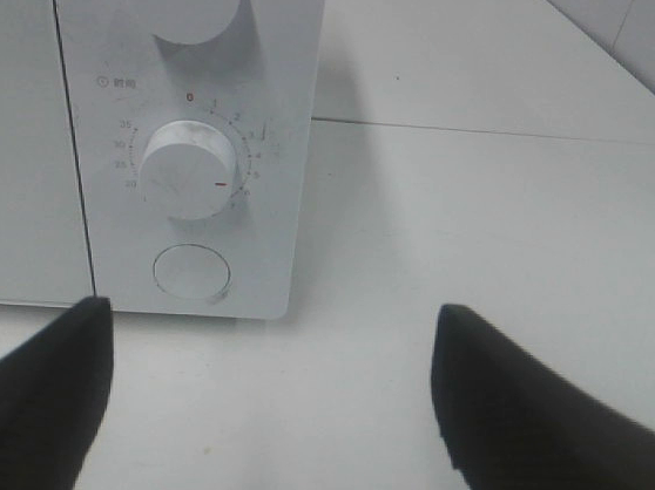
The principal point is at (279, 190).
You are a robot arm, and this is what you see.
Relative to the camera, where is the round button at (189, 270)? Axes are x right, y down, z forward; units are centimetres. Answer: (-4.2, 3.7, 27.3)
